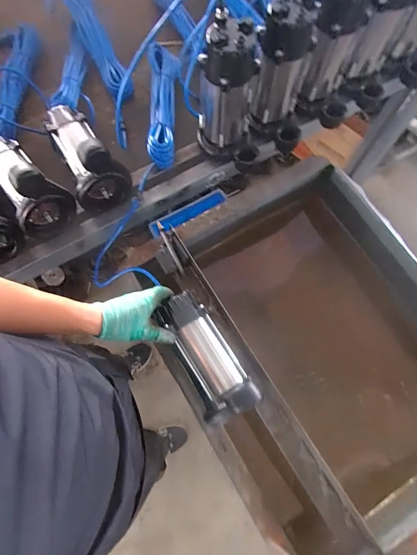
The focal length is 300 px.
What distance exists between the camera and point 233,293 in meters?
1.22

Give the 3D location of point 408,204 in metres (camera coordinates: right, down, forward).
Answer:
(1.064, -0.370, 1.758)

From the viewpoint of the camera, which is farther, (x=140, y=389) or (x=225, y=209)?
(x=140, y=389)

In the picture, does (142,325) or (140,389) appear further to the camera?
(140,389)

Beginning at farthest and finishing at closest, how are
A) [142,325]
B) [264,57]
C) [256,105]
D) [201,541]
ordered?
[201,541]
[256,105]
[264,57]
[142,325]

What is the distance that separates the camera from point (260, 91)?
0.72 m

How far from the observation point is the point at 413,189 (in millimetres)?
1744

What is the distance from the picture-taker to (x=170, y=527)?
3.554 feet

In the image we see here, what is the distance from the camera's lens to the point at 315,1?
0.63m

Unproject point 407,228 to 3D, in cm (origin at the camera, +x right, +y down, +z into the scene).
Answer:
(108.2, -24.9, 178.8)

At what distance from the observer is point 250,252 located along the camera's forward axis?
1215 mm

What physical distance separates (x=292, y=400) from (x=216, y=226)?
1.641 ft

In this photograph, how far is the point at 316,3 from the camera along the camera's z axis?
0.63 metres

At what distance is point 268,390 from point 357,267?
0.73 meters

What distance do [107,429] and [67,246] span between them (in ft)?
1.54

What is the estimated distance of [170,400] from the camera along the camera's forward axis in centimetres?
131.5

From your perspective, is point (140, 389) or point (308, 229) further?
point (140, 389)

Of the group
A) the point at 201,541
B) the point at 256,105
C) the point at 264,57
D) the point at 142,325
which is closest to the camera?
the point at 142,325

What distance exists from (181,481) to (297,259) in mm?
1024

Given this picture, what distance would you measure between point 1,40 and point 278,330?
1225 mm

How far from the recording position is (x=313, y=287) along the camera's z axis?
3.903 feet

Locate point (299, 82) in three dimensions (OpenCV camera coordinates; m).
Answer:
(0.193, -0.412, 0.723)

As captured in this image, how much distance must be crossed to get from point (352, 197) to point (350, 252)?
1.226ft
